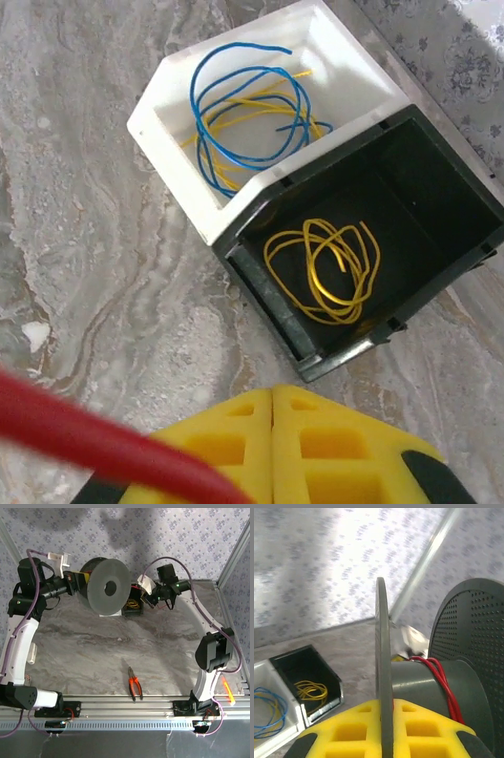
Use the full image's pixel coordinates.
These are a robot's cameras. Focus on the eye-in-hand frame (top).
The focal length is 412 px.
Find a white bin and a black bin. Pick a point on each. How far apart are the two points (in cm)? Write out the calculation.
White bin: pixel (158, 121), depth ~ 31.0 cm
Black bin: pixel (456, 210), depth ~ 31.4 cm
Offset in the image plane ~ 23.8 cm
Depth offset = 31.4 - 31.0 = 0.4 cm
Total distance = sqrt(offset in the image plane**2 + depth offset**2) = sqrt(23.8**2 + 0.4**2) = 23.8 cm
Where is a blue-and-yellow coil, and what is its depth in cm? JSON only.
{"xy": [247, 105], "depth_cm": 36.7}
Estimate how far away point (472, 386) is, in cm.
32.6
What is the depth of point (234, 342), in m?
0.312
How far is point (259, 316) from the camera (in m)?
0.296
